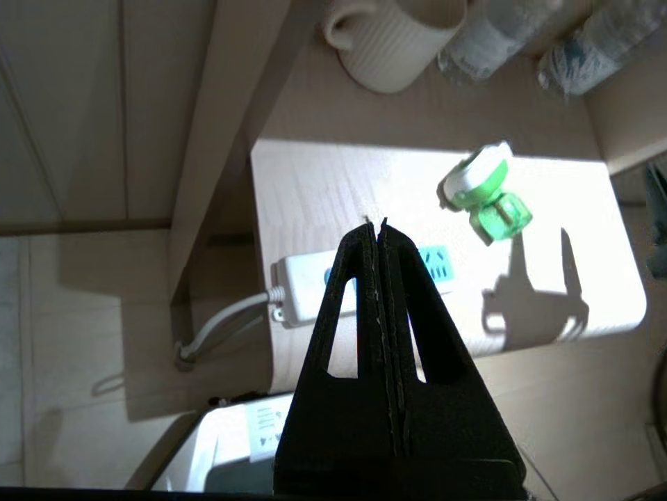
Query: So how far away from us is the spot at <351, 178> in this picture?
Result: 42.0 cm
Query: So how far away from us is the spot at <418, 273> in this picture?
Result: 10.7 cm
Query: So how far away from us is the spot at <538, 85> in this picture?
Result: 57.3 cm
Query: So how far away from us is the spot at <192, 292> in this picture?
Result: 108.6 cm
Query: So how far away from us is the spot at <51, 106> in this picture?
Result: 60.9 cm
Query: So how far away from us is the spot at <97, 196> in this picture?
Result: 89.0 cm
